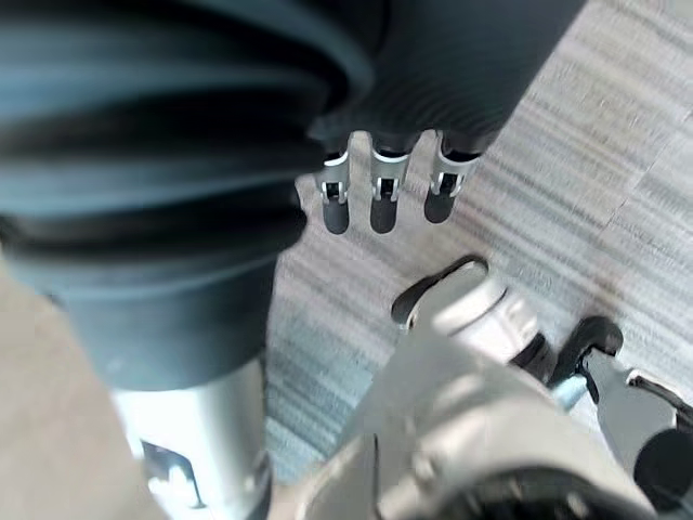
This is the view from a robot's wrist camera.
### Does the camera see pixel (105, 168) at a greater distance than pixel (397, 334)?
Nope.

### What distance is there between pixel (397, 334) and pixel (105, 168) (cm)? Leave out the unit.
56.3

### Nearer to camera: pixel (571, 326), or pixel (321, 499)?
pixel (321, 499)

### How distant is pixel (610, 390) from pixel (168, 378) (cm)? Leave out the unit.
52.4

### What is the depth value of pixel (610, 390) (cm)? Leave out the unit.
40.9

